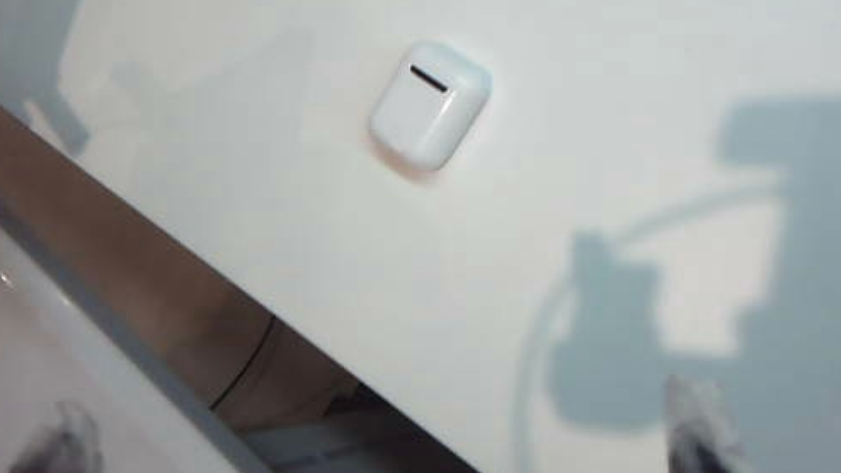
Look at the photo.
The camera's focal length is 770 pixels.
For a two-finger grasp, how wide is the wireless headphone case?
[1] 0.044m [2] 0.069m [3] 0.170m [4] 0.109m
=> 1
